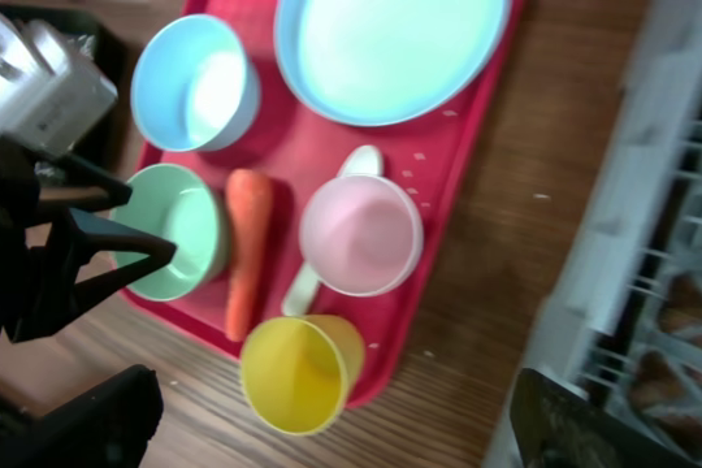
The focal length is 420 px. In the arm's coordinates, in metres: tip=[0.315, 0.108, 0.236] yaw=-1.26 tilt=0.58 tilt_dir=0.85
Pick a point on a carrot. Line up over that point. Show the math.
Carrot: at (247, 187)
Going straight down, the gripper lands at: (433, 297)
Offset right in the image ≈ -0.142 m
Offset up in the image ≈ 0.087 m
Image right, in the arm's axes = (cos(yaw), sin(yaw)) = (cos(-1.26), sin(-1.26)) = (0.306, -0.952)
Image up, in the arm's axes = (-sin(yaw), cos(yaw)) = (0.952, 0.306)
Move = offset right × image right + offset up × image up = -0.142 × (0.306, -0.952) + 0.087 × (0.952, 0.306) = (0.039, 0.162) m
Goal = tip + move = (0.315, 0.108) + (0.039, 0.162) = (0.354, 0.270) m
Length of the move = √(0.039² + 0.162²) = 0.167 m
Lined up before the move (within 0.02 m)? 0.167 ≥ 0.02, so no
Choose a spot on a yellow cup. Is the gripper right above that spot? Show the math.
Yellow cup: at (302, 356)
Going straight down, the gripper lands at: (433, 297)
Offset right in the image ≈ -0.101 m
Offset up in the image ≈ -0.049 m
Image right, in the arm's axes = (cos(yaw), sin(yaw)) = (cos(-1.26), sin(-1.26)) = (0.306, -0.952)
Image up, in the arm's axes = (-sin(yaw), cos(yaw)) = (0.952, 0.306)
Move = offset right × image right + offset up × image up = -0.101 × (0.306, -0.952) + (-0.049) × (0.952, 0.306) = (-0.078, 0.081) m
Goal = tip + move = (0.315, 0.108) + (-0.078, 0.081) = (0.237, 0.189) m
Length of the move = √((-0.078)² + 0.081²) = 0.112 m
Lined up (within 0.02 m)? 0.112 ≥ 0.02, so no
